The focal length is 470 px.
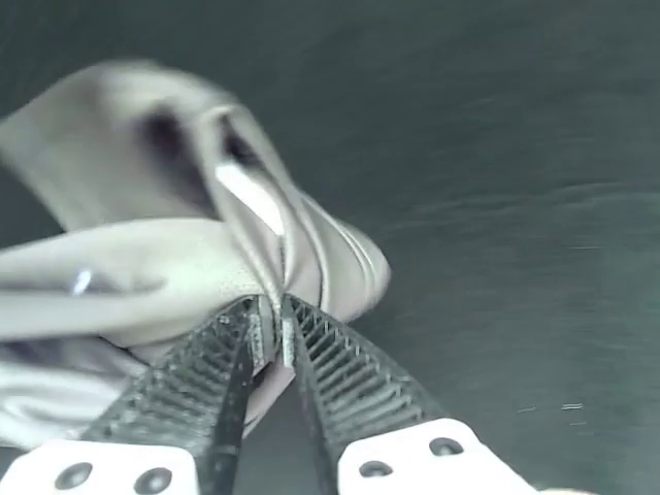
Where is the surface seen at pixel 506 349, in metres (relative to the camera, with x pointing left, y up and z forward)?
(-0.096, -0.055, 0.239)

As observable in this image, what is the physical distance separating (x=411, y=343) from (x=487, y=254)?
0.059 m

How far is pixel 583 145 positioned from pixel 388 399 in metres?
0.185

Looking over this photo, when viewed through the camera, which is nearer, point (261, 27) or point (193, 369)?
point (193, 369)

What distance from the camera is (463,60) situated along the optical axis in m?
0.217

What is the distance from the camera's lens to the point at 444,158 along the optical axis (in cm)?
22.6

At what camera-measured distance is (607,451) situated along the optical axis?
0.243 meters

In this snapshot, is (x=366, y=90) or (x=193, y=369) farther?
(x=366, y=90)

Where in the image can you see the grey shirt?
(156,259)

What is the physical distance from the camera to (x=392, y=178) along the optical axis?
0.229 m

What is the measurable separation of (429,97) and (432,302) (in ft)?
0.329

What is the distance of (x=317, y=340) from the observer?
0.372 feet

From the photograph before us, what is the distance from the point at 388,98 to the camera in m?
0.222

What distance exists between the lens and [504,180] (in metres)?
0.226

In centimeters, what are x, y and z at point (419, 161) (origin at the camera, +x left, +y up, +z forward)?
(-4.9, 3.9, 22.7)

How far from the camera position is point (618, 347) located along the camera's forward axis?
0.234m

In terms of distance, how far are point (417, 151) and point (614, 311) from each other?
125 millimetres

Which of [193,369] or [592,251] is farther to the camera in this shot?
[592,251]
